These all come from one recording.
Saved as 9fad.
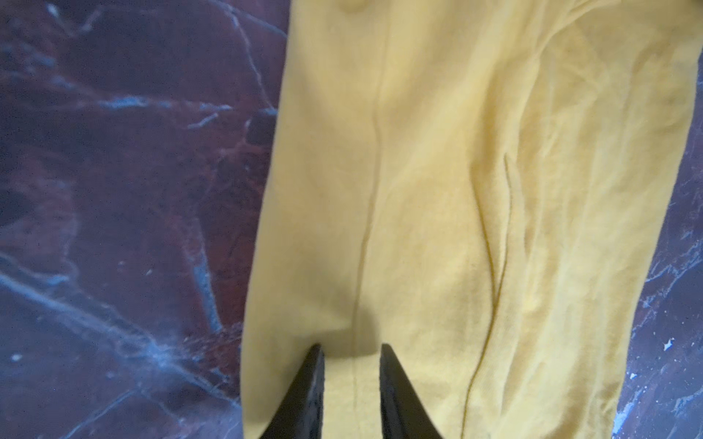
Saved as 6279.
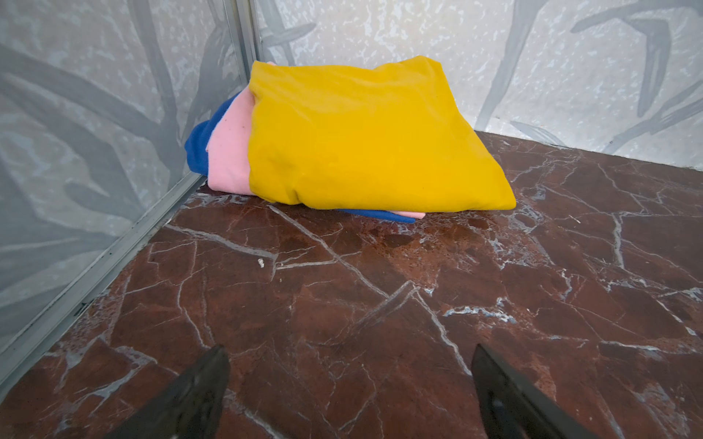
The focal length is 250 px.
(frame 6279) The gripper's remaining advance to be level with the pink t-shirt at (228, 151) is 16.5 cm.
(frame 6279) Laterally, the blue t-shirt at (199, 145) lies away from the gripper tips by 14.5 cm left.
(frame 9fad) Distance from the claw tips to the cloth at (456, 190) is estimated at 7.6 cm.
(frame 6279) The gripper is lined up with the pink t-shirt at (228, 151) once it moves 10.8 cm left and 3.8 cm up.
